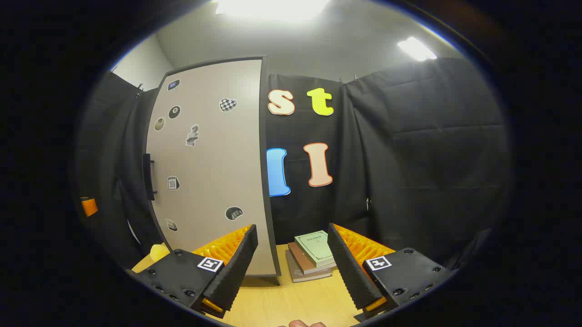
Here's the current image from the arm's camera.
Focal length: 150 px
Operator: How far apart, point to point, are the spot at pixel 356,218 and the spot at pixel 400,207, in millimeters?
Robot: 301mm
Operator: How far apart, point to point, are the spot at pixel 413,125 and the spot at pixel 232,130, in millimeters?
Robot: 799mm
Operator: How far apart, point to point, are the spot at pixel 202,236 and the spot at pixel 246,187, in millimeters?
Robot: 220mm
